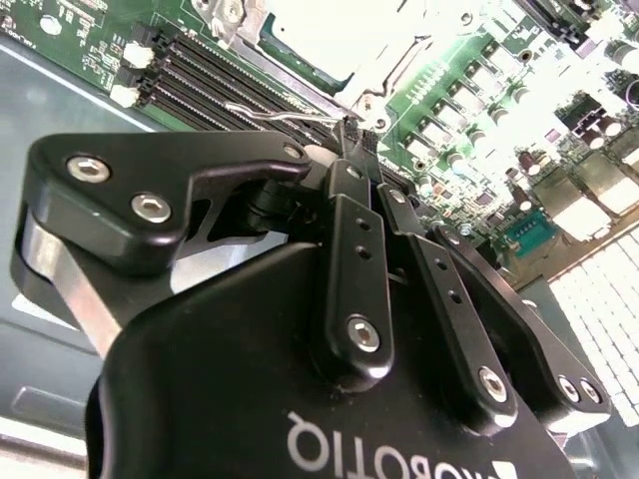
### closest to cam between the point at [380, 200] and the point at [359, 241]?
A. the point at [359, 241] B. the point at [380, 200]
A. the point at [359, 241]

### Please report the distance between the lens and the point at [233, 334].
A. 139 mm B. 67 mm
B. 67 mm

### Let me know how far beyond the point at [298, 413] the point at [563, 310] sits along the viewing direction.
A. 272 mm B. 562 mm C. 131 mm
C. 131 mm

